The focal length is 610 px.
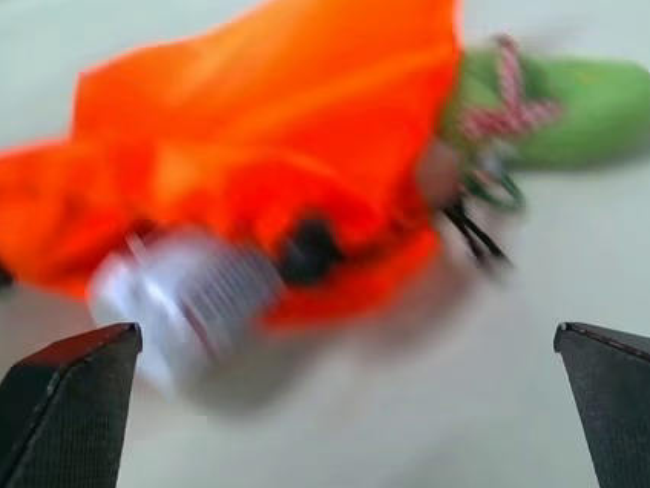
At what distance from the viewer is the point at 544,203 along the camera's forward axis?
18.7cm

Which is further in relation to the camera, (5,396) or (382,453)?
(382,453)

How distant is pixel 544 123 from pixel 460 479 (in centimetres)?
12.1

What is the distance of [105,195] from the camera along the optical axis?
142 mm

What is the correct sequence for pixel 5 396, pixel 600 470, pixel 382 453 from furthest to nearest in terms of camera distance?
1. pixel 382 453
2. pixel 600 470
3. pixel 5 396

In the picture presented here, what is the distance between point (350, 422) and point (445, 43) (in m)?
0.12

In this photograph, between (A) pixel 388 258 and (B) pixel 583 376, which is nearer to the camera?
(B) pixel 583 376

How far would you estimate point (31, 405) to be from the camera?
0.213 ft

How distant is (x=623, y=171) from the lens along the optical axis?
0.625 feet

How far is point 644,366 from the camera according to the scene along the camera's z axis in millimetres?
79

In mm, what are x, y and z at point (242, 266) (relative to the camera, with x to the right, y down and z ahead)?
(-20, 5, 145)

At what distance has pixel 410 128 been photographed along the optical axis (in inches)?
6.82

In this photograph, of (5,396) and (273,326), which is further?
(273,326)

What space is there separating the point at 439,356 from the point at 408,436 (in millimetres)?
25

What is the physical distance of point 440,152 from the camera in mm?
182

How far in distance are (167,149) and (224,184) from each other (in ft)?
0.06

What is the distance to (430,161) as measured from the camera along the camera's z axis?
178 millimetres

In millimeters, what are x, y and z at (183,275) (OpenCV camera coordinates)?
(-33, 7, 139)

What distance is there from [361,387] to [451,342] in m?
0.03

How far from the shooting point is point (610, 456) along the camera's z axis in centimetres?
8.5

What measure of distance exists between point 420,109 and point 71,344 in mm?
124

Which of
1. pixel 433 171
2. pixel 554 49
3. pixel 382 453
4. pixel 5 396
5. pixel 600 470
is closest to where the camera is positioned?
pixel 5 396

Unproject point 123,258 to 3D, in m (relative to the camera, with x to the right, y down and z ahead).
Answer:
(-0.049, 0.004, 0.145)
